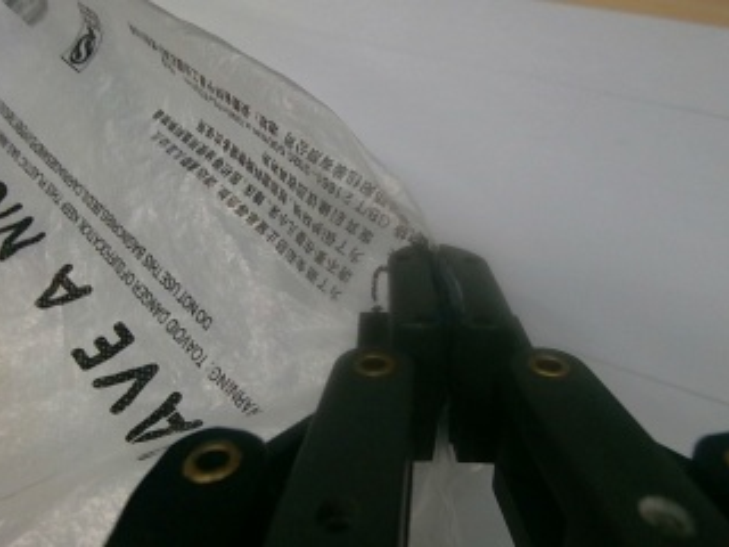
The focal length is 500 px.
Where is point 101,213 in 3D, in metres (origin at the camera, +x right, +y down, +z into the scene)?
(-0.080, -0.018, 0.155)

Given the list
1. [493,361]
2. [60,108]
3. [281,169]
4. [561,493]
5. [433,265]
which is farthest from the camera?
[60,108]

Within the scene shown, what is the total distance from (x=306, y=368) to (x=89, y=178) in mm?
107

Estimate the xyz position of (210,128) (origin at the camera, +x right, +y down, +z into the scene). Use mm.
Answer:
(-51, -48, 167)

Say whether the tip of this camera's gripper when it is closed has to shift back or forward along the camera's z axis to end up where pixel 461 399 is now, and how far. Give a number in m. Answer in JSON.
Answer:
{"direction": "back", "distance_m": 0.033}

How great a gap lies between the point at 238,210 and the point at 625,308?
11.1 centimetres

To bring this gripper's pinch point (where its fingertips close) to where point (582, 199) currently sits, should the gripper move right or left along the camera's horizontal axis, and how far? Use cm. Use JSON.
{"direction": "right", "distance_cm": 5.0}

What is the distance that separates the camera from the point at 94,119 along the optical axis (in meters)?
0.177

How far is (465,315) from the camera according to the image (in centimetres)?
8.1

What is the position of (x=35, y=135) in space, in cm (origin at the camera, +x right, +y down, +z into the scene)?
(-11.4, -4.8, 17.7)

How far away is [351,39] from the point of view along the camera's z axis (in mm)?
193

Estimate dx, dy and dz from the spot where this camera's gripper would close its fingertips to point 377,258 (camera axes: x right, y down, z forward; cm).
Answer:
(-1.2, -1.0, 1.6)

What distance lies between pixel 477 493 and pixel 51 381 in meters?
0.096

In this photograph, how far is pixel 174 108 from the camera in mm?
173

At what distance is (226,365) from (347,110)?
0.101 metres

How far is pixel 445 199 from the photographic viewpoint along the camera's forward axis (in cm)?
14.9

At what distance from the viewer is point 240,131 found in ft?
0.537

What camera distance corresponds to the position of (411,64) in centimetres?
18.2

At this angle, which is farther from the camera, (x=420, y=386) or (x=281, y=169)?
(x=281, y=169)

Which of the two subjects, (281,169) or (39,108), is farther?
(39,108)

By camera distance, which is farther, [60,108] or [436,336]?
[60,108]

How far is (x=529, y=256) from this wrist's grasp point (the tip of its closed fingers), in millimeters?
42

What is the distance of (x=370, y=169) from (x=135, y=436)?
91 millimetres

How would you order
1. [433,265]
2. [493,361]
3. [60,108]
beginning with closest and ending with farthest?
1. [493,361]
2. [433,265]
3. [60,108]

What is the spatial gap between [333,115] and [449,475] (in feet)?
0.391

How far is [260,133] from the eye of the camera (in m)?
0.161

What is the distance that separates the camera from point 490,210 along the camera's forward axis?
0.477 ft
